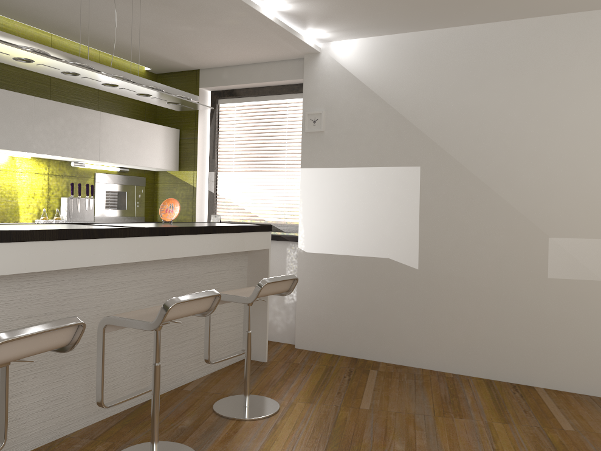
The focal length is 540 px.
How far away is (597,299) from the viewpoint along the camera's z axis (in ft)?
12.6

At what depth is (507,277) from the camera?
4.11m

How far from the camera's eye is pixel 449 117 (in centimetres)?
429

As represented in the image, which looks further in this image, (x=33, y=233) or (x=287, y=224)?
(x=287, y=224)

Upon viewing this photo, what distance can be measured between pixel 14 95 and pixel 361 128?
106 inches

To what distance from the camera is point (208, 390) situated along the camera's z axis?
372 cm

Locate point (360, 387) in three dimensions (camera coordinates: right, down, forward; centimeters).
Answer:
(43, 117, 389)

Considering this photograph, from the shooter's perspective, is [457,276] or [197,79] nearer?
[457,276]

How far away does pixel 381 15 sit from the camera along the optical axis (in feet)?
13.3

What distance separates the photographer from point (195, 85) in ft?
18.2

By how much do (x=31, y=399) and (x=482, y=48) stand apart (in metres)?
3.85

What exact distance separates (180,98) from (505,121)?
2422 millimetres

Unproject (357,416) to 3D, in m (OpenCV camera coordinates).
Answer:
(0.35, 1.18, 3.34)

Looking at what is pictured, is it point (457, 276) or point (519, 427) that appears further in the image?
point (457, 276)

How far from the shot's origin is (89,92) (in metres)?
4.97

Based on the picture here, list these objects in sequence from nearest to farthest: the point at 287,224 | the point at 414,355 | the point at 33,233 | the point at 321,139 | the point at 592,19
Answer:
the point at 33,233
the point at 592,19
the point at 414,355
the point at 321,139
the point at 287,224

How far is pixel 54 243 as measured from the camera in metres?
2.58

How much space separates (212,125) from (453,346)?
3226mm

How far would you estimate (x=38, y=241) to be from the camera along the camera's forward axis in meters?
2.50

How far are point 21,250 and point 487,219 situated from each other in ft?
10.5

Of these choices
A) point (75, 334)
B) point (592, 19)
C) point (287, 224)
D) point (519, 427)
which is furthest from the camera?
point (287, 224)

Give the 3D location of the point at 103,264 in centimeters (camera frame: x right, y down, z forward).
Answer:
(-104, 21, 286)

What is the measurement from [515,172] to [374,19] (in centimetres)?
160
